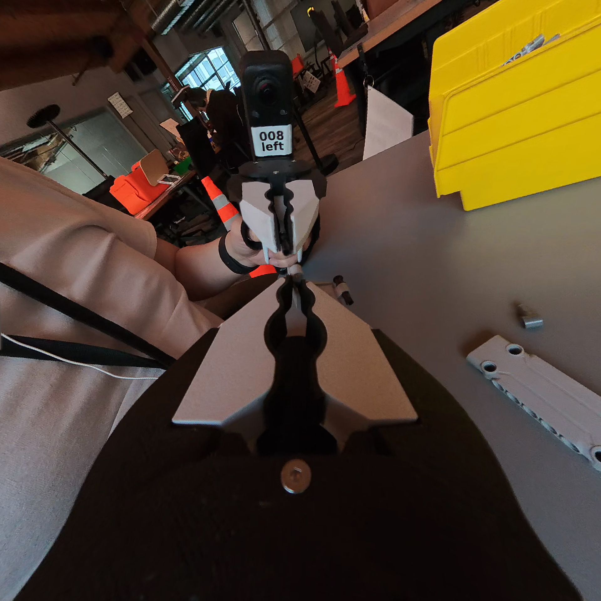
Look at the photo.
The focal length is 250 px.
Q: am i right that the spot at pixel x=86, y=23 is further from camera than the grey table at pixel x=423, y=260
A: Yep.
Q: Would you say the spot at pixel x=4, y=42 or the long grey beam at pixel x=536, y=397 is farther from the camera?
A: The spot at pixel x=4, y=42.
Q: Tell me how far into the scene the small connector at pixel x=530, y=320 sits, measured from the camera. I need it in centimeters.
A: Approx. 14.2 cm.
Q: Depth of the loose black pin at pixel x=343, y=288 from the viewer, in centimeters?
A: Approx. 23.6 cm.
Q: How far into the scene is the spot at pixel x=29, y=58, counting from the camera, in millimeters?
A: Approx. 3910 mm.
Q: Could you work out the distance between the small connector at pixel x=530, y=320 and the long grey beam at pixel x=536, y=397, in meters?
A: Approx. 0.045 m.
